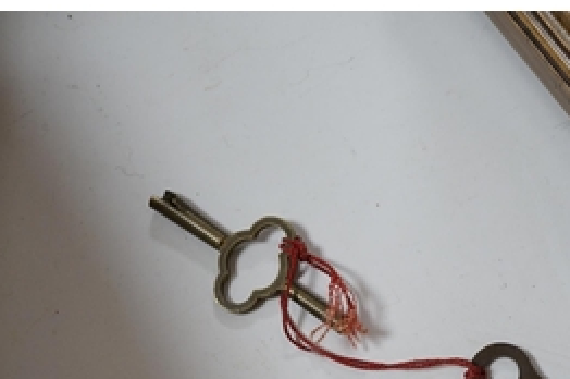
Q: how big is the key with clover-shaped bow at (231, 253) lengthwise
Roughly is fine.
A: 5 cm
